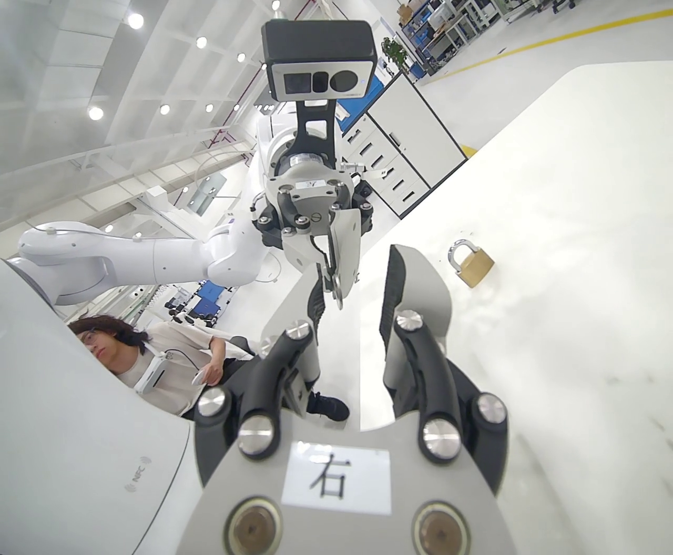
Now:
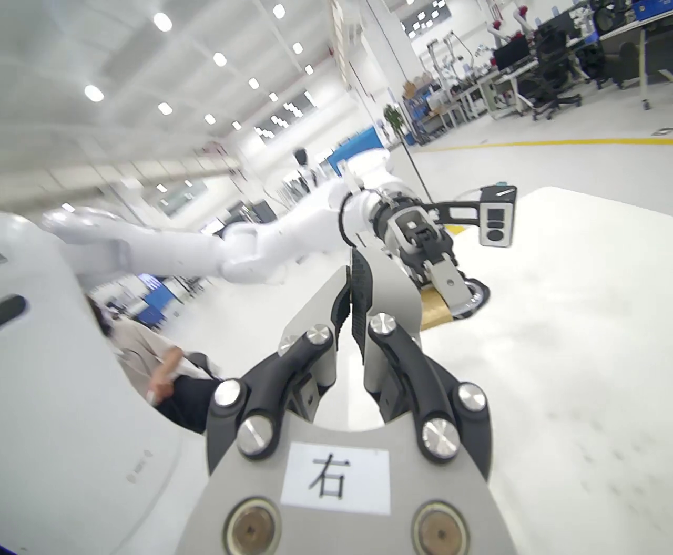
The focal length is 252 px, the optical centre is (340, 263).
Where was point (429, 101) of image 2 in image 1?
[430, 21]
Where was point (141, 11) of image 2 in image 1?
[114, 16]
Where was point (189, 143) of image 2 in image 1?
[196, 139]
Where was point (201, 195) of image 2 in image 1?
[222, 187]
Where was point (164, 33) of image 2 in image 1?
[139, 31]
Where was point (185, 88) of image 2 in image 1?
[177, 83]
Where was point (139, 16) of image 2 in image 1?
[115, 22]
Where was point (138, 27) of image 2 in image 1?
[115, 34]
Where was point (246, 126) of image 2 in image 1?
[245, 106]
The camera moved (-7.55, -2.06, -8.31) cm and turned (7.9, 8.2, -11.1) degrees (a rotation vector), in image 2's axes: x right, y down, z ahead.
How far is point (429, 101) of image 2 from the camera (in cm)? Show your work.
Same point in image 1: (430, 21)
Lens distortion: too large to triangulate
Depth ~ 547.2 cm
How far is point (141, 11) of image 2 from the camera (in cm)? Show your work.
Same point in image 1: (114, 16)
Lens distortion: too large to triangulate
Depth ~ 256.7 cm
